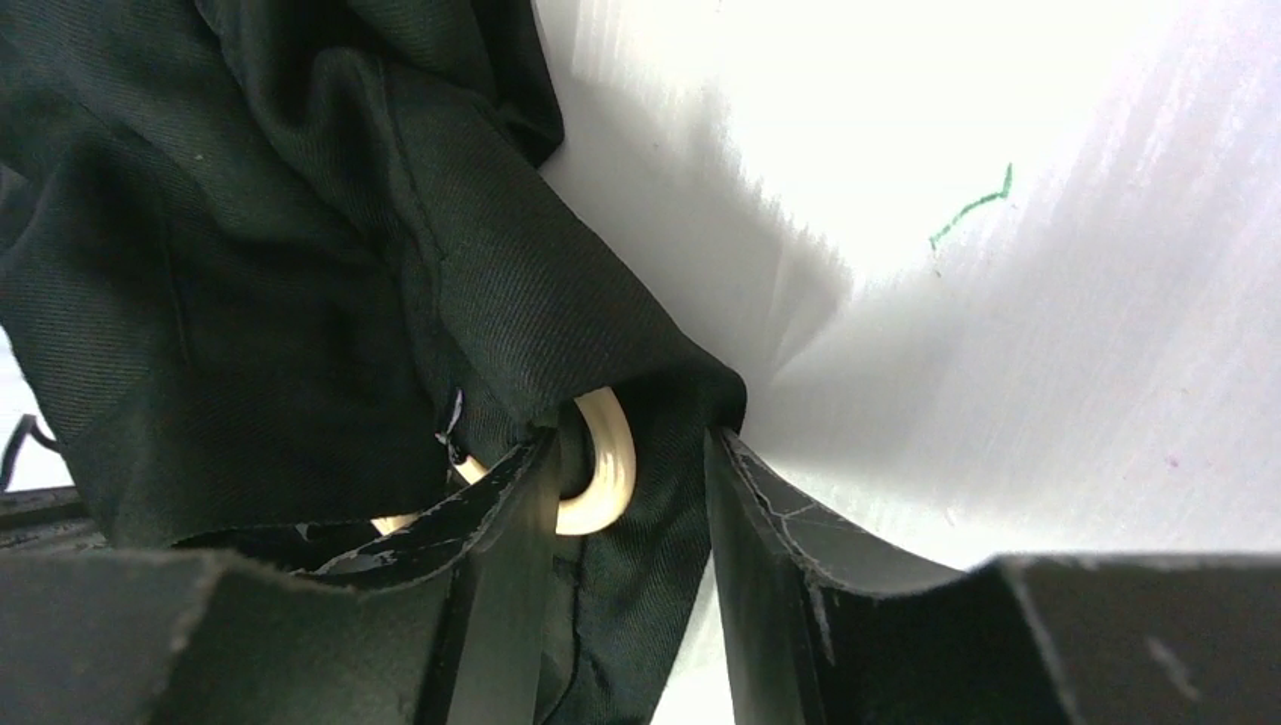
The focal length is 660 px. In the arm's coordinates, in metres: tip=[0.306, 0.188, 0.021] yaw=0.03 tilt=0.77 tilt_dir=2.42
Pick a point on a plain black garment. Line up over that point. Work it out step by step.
Plain black garment: at (299, 257)
Spot straight below the gripper: (630, 438)
Offset right in the image ≈ -0.081 m
Offset up in the image ≈ 0.036 m
Image right, in the arm's axes = (cos(yaw), sin(yaw)) = (cos(0.03), sin(0.03)) = (1.000, 0.030)
Image up, in the arm's axes = (-sin(yaw), cos(yaw)) = (-0.030, 1.000)
Move = offset right · image right + offset up · image up = -0.081 · (1.000, 0.030) + 0.036 · (-0.030, 1.000) = (-0.082, 0.034) m
New position = tip + move = (0.306, 0.188) + (-0.082, 0.034) = (0.224, 0.222) m
Distance to move = √((-0.082)² + 0.034²) = 0.089 m
Already lined up (within 0.02 m)? 0.089 ≥ 0.02, so no
